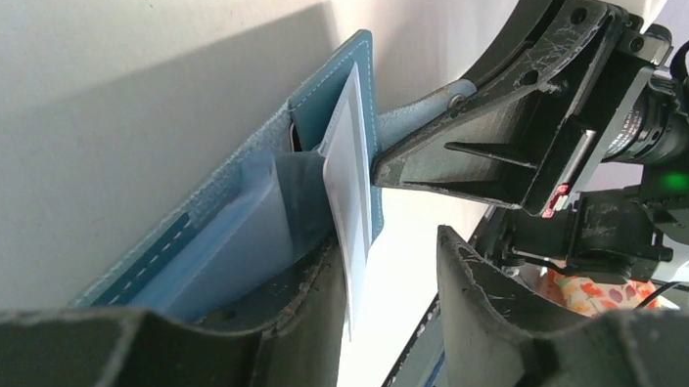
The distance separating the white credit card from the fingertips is 0.03 m.
